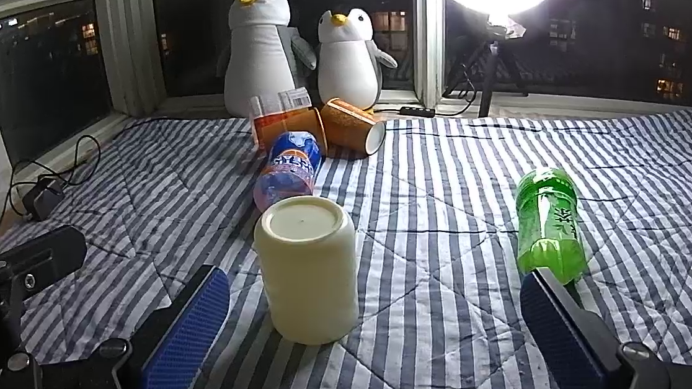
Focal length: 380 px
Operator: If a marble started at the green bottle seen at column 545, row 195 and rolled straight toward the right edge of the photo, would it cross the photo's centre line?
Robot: no
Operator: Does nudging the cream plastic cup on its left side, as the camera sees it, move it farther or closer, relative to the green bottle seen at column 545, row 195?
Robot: closer
